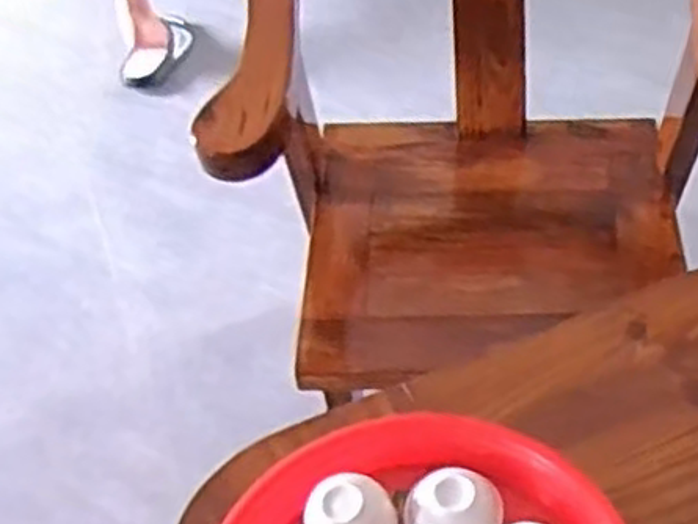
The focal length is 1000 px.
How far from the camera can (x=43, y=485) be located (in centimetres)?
151.1

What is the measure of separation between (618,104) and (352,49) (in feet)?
1.783

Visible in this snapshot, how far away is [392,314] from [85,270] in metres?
0.834

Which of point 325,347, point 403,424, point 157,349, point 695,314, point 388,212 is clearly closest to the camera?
point 403,424

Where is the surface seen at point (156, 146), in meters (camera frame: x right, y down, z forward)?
(-0.383, -0.230, 2.089)

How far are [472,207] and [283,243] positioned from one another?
68.6cm

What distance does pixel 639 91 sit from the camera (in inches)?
75.05

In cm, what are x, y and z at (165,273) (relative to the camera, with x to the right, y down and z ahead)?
(-32.4, 2.3, 183.7)

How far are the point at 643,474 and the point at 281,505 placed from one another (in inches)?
9.12

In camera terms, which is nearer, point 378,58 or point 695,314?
point 695,314

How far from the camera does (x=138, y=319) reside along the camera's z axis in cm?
173.5

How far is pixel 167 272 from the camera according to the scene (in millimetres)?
1842

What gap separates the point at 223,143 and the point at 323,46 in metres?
1.053

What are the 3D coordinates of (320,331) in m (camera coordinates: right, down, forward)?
(-0.032, 0.081, 1.168)

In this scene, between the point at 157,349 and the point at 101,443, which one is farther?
the point at 157,349

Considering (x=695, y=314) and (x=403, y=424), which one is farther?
(x=695, y=314)

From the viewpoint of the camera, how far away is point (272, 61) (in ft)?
3.490

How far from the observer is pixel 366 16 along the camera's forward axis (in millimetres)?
2026

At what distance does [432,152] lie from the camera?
1402mm

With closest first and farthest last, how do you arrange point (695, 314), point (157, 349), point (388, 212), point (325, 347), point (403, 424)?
point (403, 424) < point (695, 314) < point (325, 347) < point (388, 212) < point (157, 349)

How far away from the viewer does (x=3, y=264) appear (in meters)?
1.901

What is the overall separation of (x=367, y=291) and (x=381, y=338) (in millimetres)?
71

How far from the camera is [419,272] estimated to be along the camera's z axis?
4.046 ft
